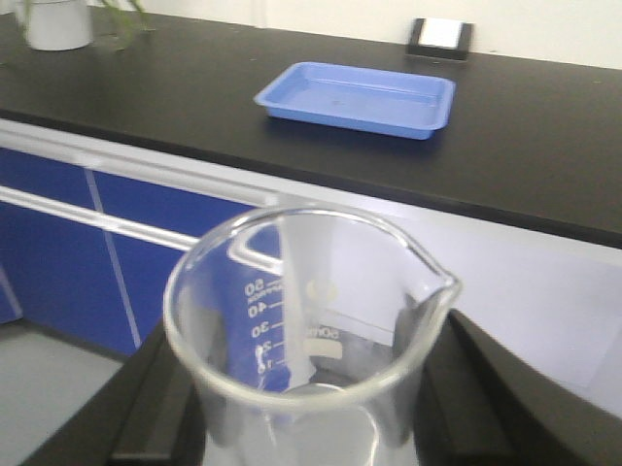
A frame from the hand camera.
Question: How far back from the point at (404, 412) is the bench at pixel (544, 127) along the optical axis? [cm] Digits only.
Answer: 74.9

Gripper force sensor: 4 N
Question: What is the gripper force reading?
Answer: 4 N

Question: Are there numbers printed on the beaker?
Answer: Yes, there are white numbers printed on it.

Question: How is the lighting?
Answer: Bright and even

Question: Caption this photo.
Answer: A gripper holds a clear graduated beaker in front of a dark-topped lab bench.

